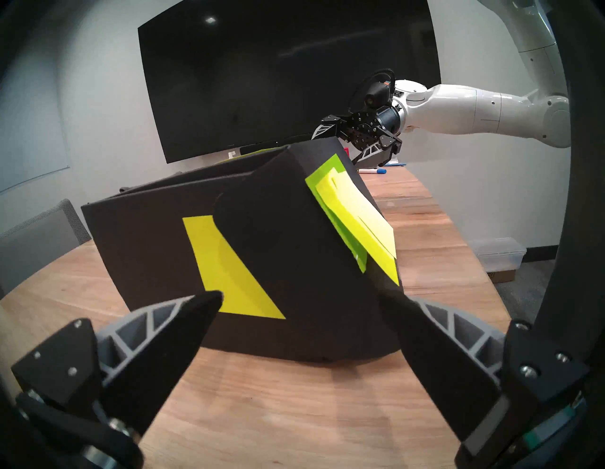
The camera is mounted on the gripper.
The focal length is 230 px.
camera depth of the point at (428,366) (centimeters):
7.2
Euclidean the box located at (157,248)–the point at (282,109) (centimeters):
119.8
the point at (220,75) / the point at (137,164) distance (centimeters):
102.7
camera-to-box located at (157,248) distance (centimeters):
16.7
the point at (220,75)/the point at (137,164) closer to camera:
point at (220,75)
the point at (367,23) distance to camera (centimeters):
91.3
